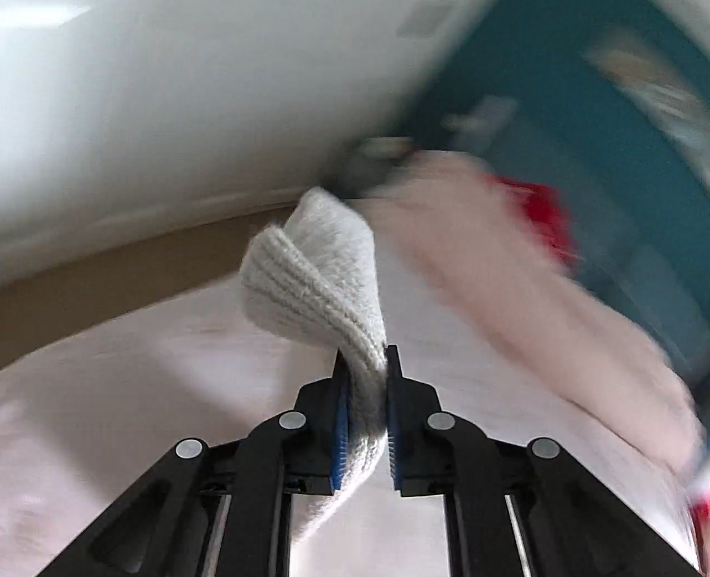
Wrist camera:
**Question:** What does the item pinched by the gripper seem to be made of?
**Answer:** It seems to be made of soft knitted fabric.

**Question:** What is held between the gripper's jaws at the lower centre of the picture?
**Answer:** A whitish knitted item

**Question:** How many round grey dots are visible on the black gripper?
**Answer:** Four dots

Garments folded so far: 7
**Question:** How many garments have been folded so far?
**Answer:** 7 garments

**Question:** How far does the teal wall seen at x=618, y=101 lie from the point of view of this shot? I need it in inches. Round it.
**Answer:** 46 inches

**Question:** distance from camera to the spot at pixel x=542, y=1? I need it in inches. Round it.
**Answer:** 47 inches

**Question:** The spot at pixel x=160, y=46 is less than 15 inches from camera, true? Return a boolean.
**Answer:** False

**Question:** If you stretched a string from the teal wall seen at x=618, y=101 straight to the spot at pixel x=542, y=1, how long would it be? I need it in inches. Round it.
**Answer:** 28 inches

